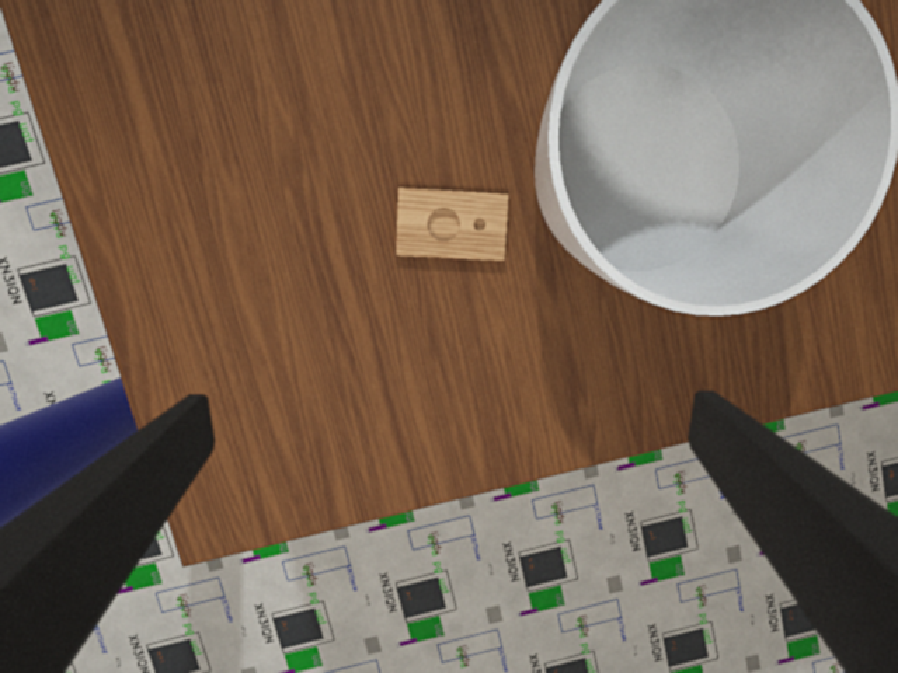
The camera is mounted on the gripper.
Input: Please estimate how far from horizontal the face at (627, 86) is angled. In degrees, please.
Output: approximately 0°
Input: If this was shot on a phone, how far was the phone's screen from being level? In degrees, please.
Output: approximately 8°
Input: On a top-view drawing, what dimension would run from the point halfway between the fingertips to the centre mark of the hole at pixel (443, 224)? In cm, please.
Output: approximately 5.9 cm
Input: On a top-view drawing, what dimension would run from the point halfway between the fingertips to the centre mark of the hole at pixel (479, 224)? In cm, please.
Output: approximately 6.9 cm
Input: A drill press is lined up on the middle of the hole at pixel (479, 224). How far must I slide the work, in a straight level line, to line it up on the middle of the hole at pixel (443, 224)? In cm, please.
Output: approximately 2.6 cm
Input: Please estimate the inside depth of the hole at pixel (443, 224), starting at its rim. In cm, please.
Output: approximately 0.5 cm
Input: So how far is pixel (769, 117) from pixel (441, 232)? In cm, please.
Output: approximately 23.2 cm
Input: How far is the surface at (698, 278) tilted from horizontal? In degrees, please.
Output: approximately 81°
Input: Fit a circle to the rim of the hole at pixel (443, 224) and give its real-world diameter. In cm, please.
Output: approximately 2.3 cm
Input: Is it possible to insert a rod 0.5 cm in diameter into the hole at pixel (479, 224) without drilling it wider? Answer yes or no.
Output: yes
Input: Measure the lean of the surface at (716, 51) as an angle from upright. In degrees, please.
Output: approximately 10°
